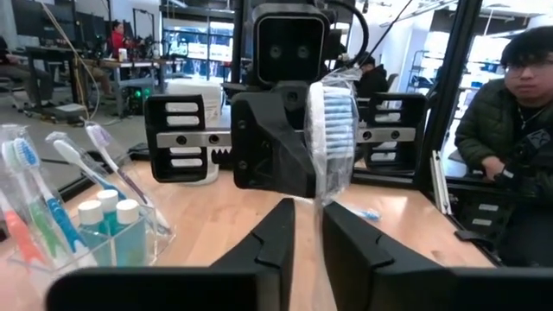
**Question:** Suppose a camera move to centre the small teal-filled bottle at (130, 237) is too small. Which side of centre will the small teal-filled bottle at (130, 237) still be on, right or left?
**Answer:** left

**Question:** Suppose the white cap at (127, 206) was the goal and the gripper had been traveling to the right as the camera sees it. Has it overshot or stopped short?
**Answer:** overshot

